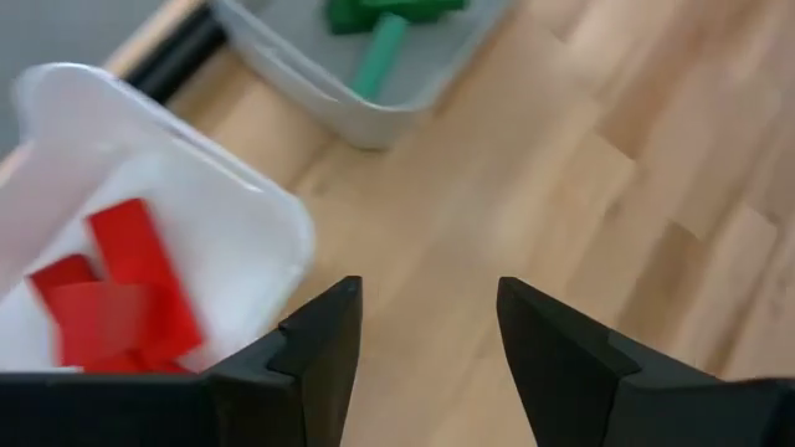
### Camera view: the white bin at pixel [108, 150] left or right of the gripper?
Left

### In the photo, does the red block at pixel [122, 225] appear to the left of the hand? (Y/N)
Y

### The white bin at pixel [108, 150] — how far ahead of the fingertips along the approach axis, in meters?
0.127 m

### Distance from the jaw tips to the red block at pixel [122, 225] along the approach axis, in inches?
4.3 in

